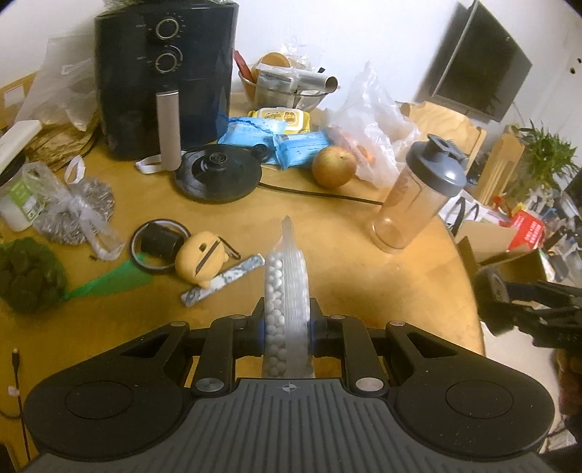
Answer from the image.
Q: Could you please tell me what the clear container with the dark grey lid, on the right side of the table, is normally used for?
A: Holding or storing contents
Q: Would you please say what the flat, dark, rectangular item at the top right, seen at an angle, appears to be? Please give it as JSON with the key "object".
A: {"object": "screen"}
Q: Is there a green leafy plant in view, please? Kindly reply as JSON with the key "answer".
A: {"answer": "yes"}
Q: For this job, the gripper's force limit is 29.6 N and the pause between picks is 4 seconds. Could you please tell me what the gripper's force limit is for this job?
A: 29.6 N
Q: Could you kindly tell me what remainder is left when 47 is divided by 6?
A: The remainder is 5.
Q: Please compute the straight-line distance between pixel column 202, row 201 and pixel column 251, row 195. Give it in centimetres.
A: 8.1
